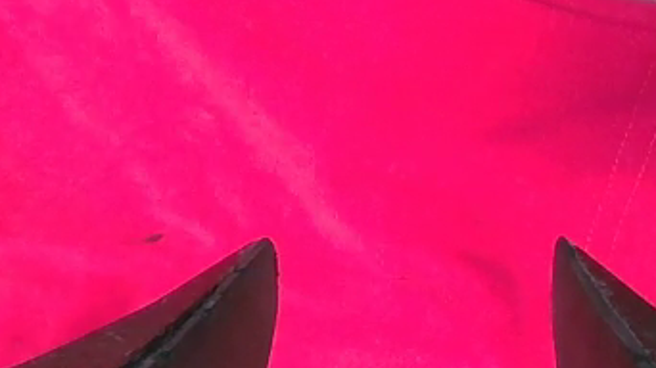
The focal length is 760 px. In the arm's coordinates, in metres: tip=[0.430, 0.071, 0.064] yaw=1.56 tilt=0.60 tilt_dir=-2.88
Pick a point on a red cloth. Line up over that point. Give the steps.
Red cloth: pixel (91, 77)
Spot straight below the gripper: (452, 185)
Error right in the picture ≈ -0.096 m
Error up in the picture ≈ 0.026 m
Picture right, in the arm's axes = (cos(yaw), sin(yaw)) = (cos(1.56), sin(1.56)) = (0.011, 1.000)
Picture up, in the arm's axes = (-sin(yaw), cos(yaw)) = (-1.000, 0.011)
Move = error right × picture right + error up × picture up = -0.096 × (0.011, 1.000) + 0.026 × (-1.000, 0.011) = (-0.027, -0.096) m
Goal = tip + move = (0.430, 0.071) + (-0.027, -0.096) = (0.403, -0.025) m
Distance to move = √((-0.027)² + (-0.096)²) = 0.100 m
Already lined up (within 0.02 m)? 0.100 ≥ 0.02, so no
